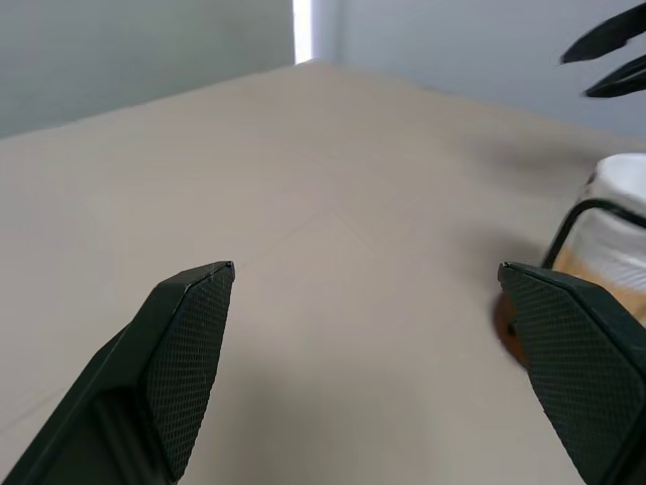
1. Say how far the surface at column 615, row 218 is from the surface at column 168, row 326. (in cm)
Roughly 23.7 cm in a straight line.
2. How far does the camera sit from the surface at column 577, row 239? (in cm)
I'd say 23.9 cm.
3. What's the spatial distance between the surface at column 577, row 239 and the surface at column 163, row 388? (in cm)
About 25.3 cm.
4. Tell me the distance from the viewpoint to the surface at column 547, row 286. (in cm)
That's 8.1 cm.
